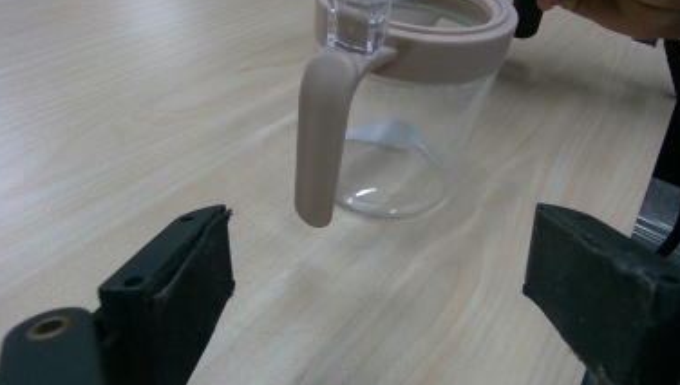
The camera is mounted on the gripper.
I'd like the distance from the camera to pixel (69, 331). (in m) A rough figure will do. 0.06 meters.
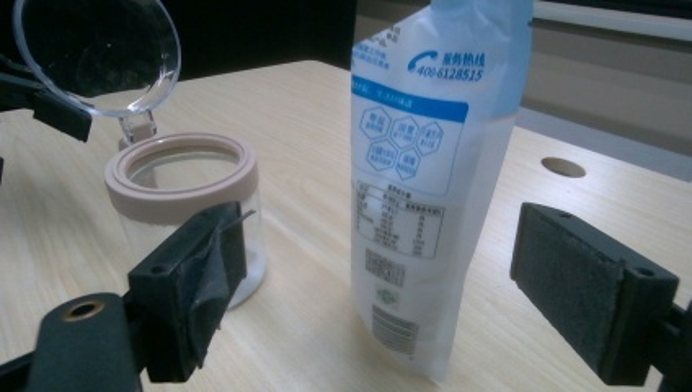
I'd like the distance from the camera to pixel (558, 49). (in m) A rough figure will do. 1.10 meters.
